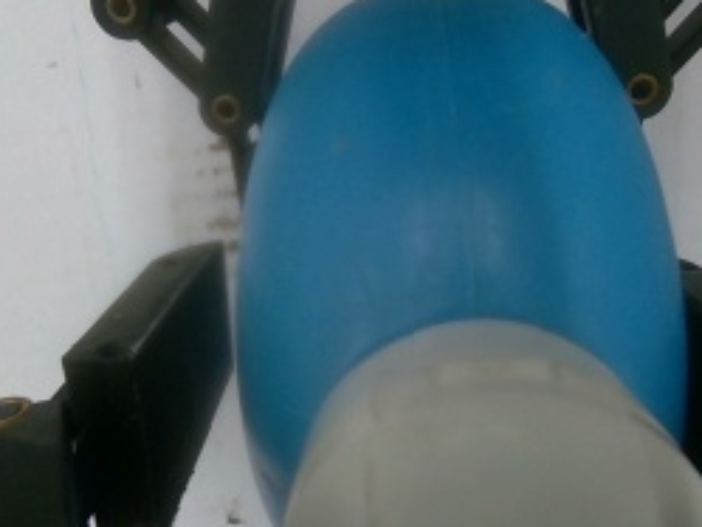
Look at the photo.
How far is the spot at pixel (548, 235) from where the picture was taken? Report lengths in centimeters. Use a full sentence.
The camera is separated from the spot at pixel (548, 235) by 6.4 cm.
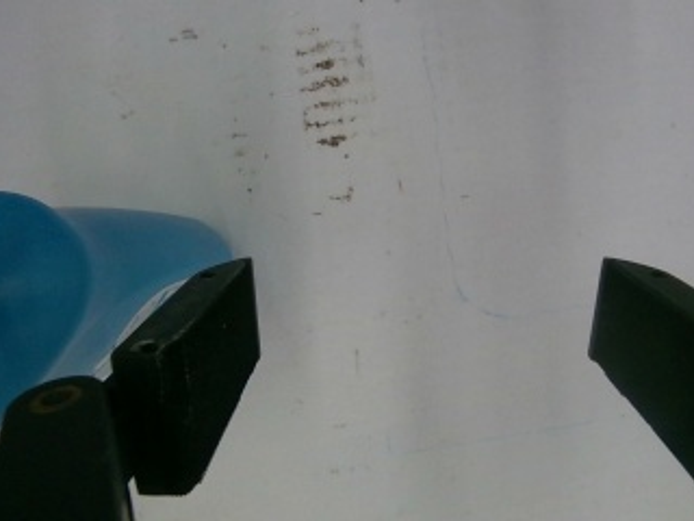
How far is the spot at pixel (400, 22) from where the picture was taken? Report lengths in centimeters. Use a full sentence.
The camera is separated from the spot at pixel (400, 22) by 27.9 cm.
